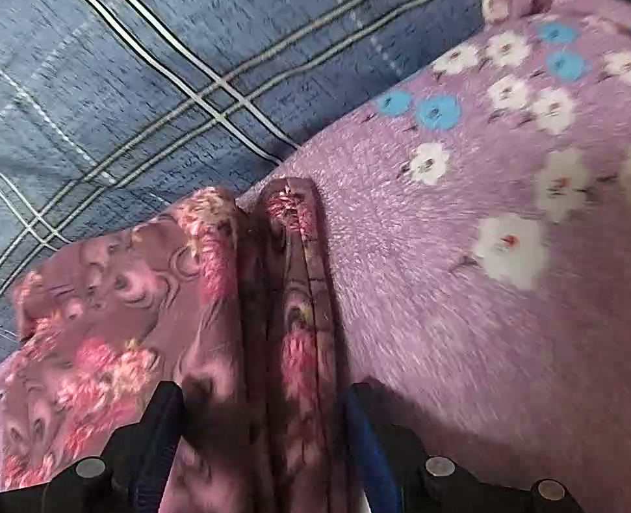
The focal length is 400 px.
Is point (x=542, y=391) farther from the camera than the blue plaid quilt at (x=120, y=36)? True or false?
false
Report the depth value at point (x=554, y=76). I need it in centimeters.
It's about 11.6 centimeters away.
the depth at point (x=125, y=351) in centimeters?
Maybe 14.5 centimeters.
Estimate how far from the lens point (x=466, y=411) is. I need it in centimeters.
I'd estimate 9.2 centimeters.
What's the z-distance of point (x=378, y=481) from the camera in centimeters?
Approximately 8.0 centimeters.
